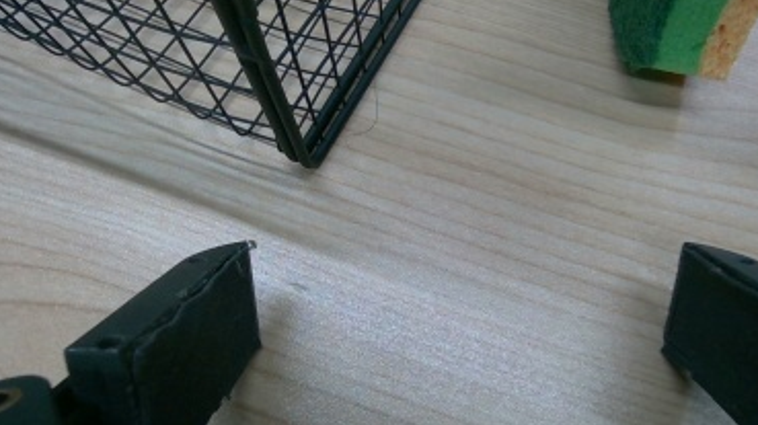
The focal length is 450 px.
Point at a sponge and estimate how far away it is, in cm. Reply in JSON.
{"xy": [680, 23], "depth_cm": 10.9}
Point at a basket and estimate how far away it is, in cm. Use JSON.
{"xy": [261, 56], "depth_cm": 8.1}
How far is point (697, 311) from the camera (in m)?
0.077
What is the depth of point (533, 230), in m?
0.109
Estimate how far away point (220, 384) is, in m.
0.073
